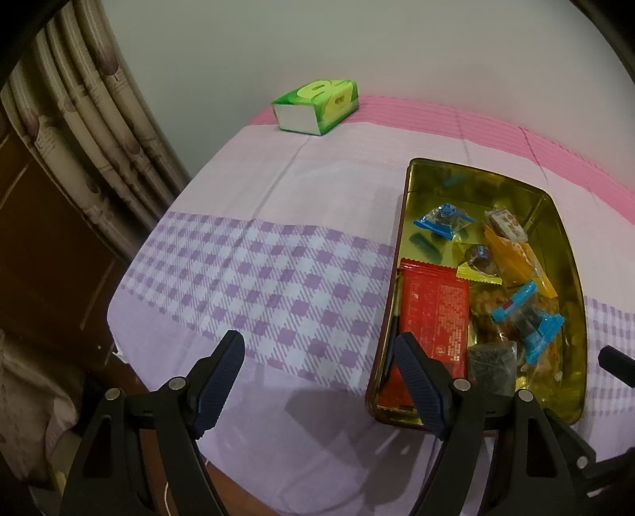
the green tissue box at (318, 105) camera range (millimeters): 315
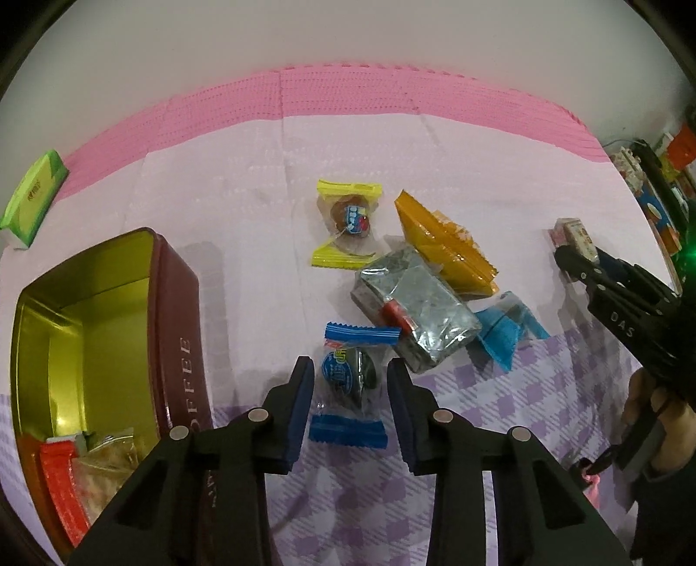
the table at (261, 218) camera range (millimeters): 168
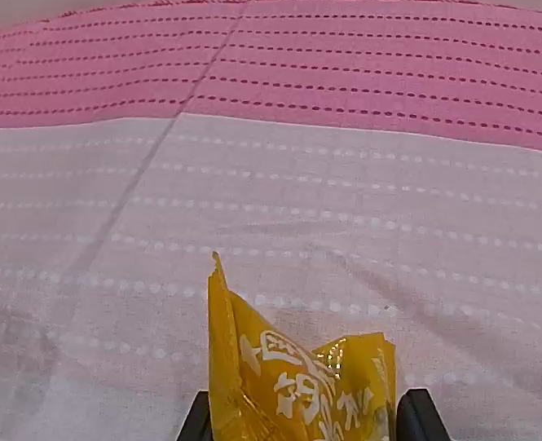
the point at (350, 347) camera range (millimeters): 109
